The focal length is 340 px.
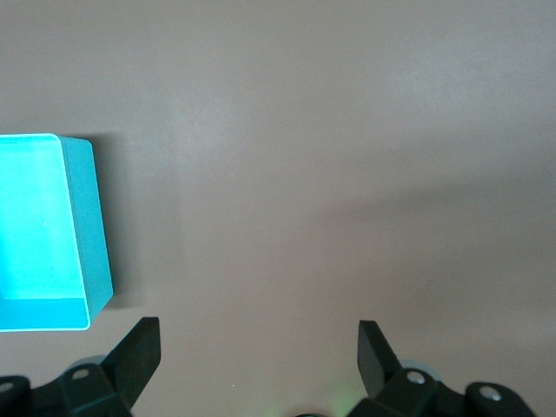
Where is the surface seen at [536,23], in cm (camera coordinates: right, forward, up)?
(41.5, 54.4, 30.7)

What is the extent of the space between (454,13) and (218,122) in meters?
0.427

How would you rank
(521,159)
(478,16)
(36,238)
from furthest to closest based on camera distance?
(36,238), (521,159), (478,16)

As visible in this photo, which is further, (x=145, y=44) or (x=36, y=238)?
(x=36, y=238)

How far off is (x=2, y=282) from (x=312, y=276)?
23.61 inches

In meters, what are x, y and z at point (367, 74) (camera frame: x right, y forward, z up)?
(0.146, 0.563, 0.232)

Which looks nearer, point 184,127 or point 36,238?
point 184,127

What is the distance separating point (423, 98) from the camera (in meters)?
0.570

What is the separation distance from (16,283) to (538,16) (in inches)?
40.90

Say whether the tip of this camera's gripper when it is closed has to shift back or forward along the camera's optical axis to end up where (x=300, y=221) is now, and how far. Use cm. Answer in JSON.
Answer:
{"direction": "forward", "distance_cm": 45.3}

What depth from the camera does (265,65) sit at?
1.842ft

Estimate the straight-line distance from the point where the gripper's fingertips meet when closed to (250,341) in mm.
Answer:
545

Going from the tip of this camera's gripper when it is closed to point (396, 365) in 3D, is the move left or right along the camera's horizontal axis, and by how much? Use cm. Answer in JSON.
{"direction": "right", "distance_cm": 5.0}

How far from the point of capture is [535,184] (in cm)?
59.9

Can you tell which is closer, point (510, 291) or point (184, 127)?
point (184, 127)

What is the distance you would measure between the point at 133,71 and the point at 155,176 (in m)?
0.180

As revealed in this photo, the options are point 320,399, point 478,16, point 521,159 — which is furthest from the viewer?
point 320,399

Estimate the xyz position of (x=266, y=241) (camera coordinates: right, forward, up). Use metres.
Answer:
(-0.027, 0.627, -0.055)

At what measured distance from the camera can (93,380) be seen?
4.11 inches

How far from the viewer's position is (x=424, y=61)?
0.558m

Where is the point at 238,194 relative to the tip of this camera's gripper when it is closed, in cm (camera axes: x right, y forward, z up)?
(-6.6, 44.4, 9.5)

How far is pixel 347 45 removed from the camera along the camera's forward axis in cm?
55.4

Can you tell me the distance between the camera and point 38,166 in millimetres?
600

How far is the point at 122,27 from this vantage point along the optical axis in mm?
551

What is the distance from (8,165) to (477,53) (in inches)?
32.97

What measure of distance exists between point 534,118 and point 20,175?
914 mm

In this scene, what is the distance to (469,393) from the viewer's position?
9.7cm
